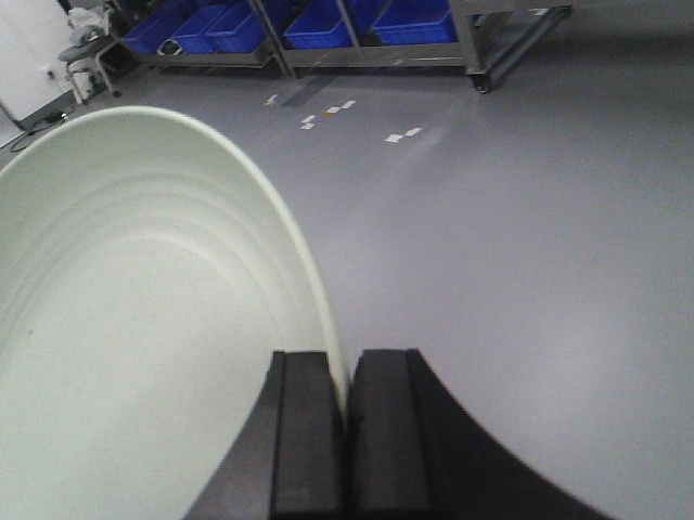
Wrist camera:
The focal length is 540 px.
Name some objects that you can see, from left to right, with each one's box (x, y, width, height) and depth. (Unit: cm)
1. metal shelving rack: [136, 0, 434, 93], 210.7 cm
2. blue plastic bin: [172, 4, 58, 50], 336.8 cm
3. blue plastic bin: [207, 0, 59, 53], 301.7 cm
4. blue plastic bin: [284, 0, 67, 49], 296.5 cm
5. blue plastic bin: [373, 0, 84, 44], 248.6 cm

